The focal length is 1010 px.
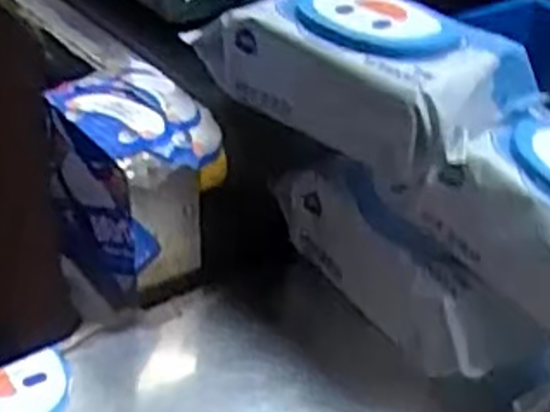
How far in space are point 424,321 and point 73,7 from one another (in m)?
0.36

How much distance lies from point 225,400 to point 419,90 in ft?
0.67

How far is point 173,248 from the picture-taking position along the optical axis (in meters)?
0.64

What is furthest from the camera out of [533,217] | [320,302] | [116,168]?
[320,302]

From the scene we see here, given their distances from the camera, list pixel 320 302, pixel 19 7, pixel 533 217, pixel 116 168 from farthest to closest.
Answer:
pixel 19 7
pixel 320 302
pixel 116 168
pixel 533 217

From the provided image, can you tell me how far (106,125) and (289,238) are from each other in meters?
0.15

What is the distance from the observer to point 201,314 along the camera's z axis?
632 millimetres

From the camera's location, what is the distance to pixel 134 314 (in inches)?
25.06

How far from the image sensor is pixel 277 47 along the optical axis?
1.959ft

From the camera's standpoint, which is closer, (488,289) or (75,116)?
(488,289)

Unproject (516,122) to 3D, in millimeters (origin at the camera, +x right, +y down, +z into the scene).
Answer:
(142, -49, 586)

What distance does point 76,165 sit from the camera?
0.63 m

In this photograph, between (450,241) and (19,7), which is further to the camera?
(19,7)

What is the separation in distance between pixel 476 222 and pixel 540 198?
42mm

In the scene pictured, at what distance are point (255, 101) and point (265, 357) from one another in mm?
160

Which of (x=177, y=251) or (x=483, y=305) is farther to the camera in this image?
(x=177, y=251)

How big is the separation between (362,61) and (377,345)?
187 millimetres

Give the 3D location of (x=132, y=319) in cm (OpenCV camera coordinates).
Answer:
(-8.8, 7.0, 63.5)

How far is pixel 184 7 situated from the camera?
2.320 feet

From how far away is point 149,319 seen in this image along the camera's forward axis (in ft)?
2.07

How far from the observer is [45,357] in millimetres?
592

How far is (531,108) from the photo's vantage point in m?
0.59

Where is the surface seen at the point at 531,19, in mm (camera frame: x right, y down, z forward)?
(409, -296, 1587)
